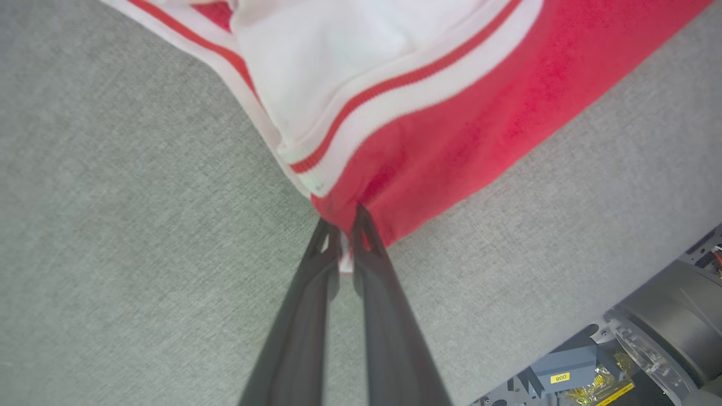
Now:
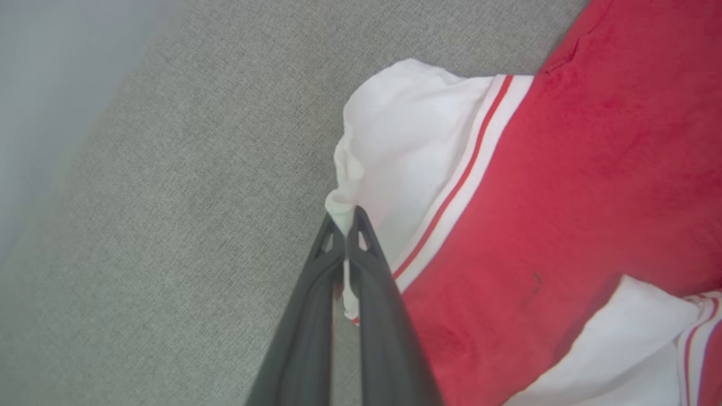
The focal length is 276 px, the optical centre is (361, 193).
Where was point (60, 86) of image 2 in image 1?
out of view
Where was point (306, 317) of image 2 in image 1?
on the gripper
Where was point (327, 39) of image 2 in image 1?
out of view
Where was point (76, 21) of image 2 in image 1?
out of view
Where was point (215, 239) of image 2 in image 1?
out of view
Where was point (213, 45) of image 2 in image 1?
out of view
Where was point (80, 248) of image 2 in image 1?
out of view
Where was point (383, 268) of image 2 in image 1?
on the gripper
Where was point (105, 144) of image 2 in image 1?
out of view
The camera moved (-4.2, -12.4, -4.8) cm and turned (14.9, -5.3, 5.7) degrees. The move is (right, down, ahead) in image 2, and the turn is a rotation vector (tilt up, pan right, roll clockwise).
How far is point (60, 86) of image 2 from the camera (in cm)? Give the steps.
Same point in image 1: out of view, so can't triangulate
Depth ≈ 26.8 cm
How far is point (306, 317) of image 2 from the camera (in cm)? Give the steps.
Same point in image 1: it moves with the camera, so can't triangulate
Depth ≈ 6.3 cm
